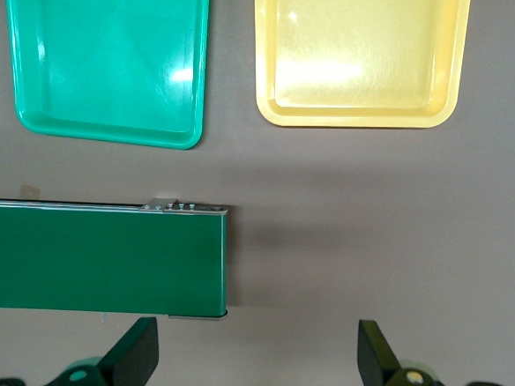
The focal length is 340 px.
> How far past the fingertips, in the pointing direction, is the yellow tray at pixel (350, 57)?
321mm.
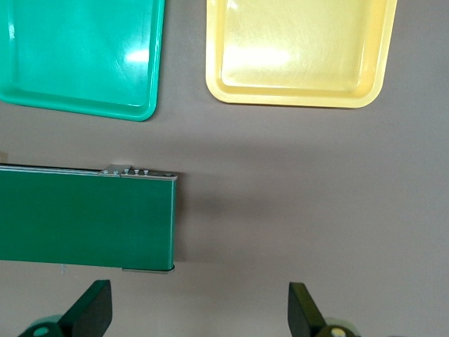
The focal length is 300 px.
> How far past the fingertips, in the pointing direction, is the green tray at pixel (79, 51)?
325mm.
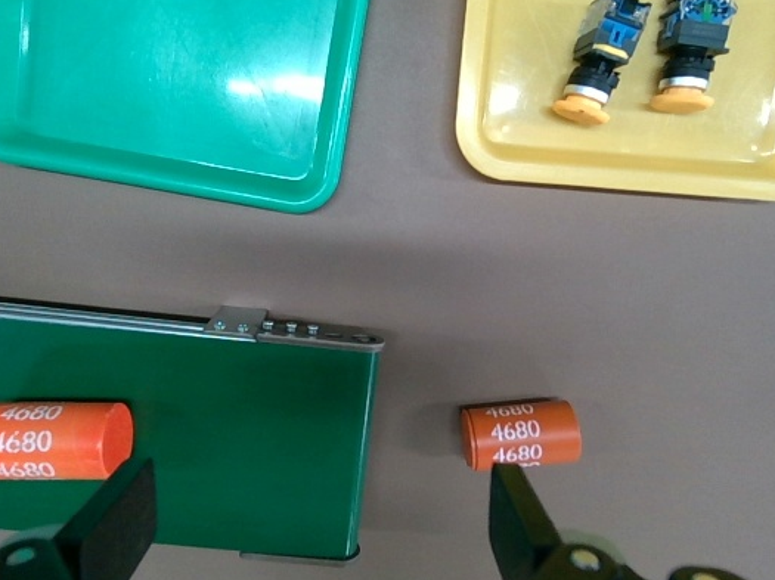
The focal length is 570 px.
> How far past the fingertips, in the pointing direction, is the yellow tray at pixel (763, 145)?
259mm.
